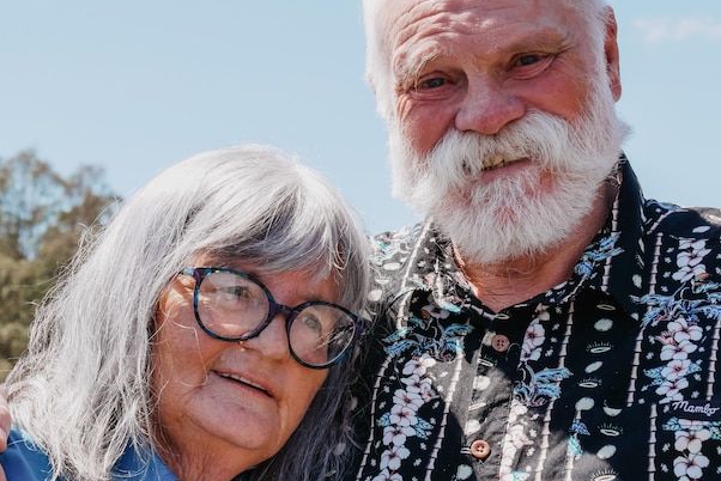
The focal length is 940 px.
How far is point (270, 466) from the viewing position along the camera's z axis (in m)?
2.90

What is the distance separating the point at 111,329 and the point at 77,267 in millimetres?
433

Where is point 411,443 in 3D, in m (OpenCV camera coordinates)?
(0.15, 0.60, 2.78)

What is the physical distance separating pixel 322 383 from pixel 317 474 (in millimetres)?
275

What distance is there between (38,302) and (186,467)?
3.58 ft

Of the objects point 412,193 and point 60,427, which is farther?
point 412,193

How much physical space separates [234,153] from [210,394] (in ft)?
2.43

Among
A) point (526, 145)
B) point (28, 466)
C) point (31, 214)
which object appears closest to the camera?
point (28, 466)

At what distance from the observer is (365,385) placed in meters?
3.02

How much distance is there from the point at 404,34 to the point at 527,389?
126 cm

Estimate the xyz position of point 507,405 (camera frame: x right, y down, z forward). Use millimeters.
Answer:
(423, 474, 2710)

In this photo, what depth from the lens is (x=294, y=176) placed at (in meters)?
2.82

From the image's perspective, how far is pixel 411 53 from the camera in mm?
3088

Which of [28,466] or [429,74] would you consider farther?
[429,74]

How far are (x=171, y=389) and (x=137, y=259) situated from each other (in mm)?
378

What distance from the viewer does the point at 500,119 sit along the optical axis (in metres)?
2.92

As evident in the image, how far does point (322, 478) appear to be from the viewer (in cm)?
282

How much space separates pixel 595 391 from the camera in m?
2.62

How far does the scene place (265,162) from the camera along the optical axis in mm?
2844

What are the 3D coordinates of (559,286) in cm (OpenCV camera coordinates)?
(60, 14, 281)

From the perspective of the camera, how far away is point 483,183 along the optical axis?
3.00 m

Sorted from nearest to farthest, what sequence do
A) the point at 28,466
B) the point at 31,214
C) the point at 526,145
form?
the point at 28,466, the point at 526,145, the point at 31,214
